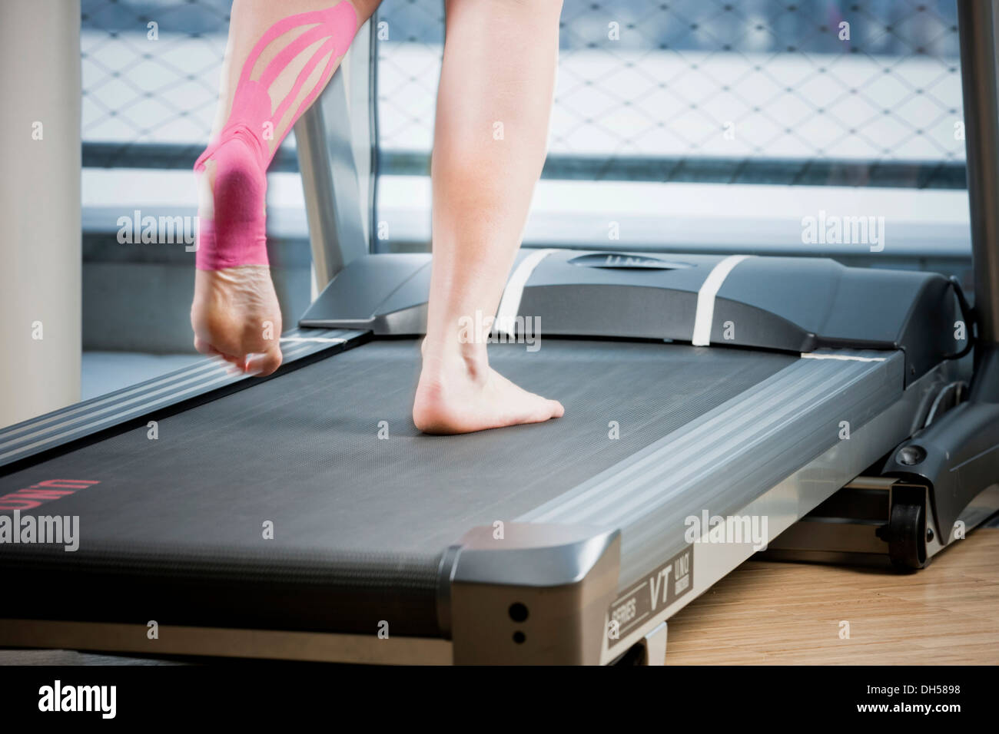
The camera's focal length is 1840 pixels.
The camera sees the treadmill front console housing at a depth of 7 feet.
